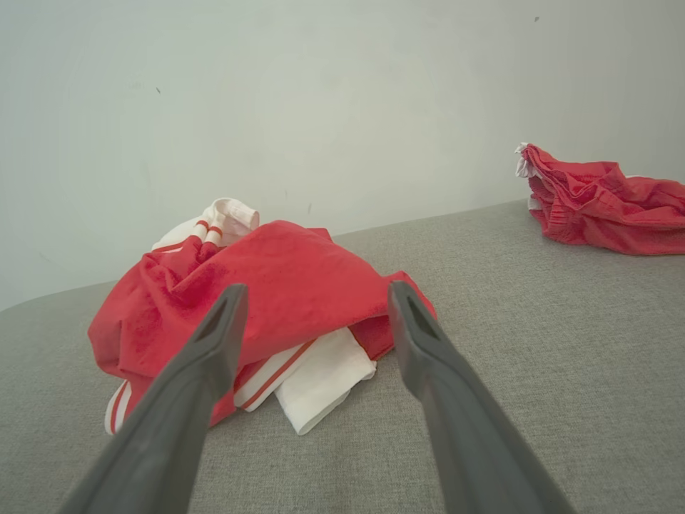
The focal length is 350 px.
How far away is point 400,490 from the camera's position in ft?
0.54

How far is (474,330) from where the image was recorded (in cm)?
24.6

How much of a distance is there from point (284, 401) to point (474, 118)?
52.1cm

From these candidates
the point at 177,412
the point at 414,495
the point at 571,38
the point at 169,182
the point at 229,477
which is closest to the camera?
the point at 177,412

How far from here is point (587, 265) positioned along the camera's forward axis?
28.4 cm

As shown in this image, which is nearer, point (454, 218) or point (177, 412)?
point (177, 412)

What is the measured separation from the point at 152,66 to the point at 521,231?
0.59 metres

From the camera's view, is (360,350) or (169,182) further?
(169,182)

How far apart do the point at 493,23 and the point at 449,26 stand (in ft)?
0.20

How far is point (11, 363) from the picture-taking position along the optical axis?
34.6 cm

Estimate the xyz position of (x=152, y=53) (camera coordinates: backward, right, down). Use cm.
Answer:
(-54.7, -29.6, -31.7)

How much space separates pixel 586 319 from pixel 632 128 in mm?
484

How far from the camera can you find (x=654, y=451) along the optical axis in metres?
0.15

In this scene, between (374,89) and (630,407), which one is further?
(374,89)

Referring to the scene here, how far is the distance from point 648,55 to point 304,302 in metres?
0.64

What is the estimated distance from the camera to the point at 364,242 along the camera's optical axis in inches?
17.12

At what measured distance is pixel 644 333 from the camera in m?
0.21

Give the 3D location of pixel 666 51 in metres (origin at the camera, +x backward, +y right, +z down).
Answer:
(-0.504, 0.464, -0.295)

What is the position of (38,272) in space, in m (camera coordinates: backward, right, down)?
(-0.729, -0.671, 0.032)

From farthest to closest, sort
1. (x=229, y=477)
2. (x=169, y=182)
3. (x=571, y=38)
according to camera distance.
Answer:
1. (x=169, y=182)
2. (x=571, y=38)
3. (x=229, y=477)

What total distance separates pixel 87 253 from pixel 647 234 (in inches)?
34.61

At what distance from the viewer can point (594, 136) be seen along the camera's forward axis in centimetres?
55.5

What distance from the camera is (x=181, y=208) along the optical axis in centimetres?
64.6
